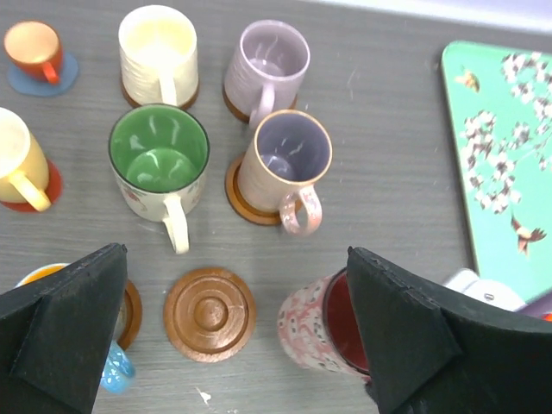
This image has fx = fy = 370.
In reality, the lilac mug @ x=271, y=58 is 93 millimeters wide.
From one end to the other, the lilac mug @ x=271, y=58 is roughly 133 millimeters.
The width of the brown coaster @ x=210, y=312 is 108 millimeters.
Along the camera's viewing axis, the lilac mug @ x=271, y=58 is 500 millimeters out.
